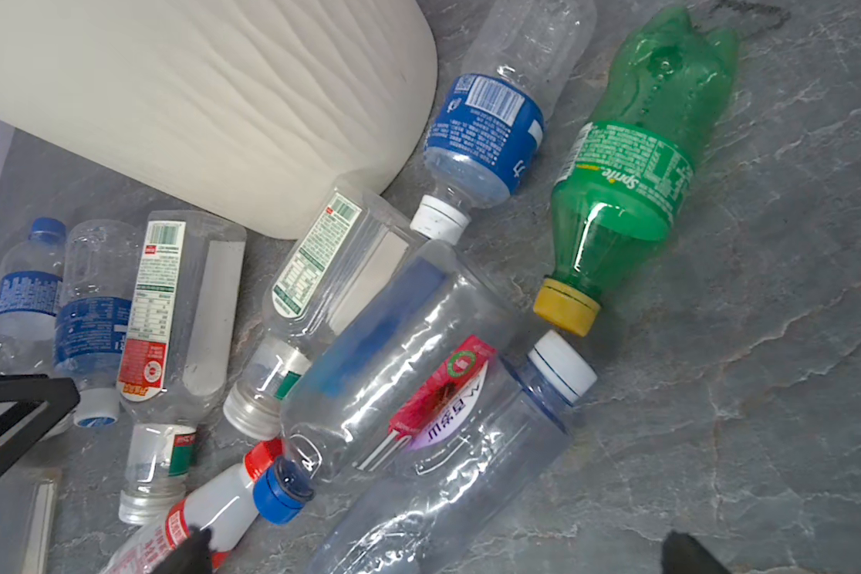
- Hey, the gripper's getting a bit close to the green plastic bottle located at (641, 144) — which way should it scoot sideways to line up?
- Right.
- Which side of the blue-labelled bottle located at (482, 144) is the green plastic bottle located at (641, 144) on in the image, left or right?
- Right.
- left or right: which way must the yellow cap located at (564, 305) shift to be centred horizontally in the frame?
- Left.
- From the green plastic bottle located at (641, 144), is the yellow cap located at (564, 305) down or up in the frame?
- Down.
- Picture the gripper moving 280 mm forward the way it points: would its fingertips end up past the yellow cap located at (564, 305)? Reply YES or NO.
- YES.
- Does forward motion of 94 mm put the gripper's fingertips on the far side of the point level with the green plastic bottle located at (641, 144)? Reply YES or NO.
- NO.
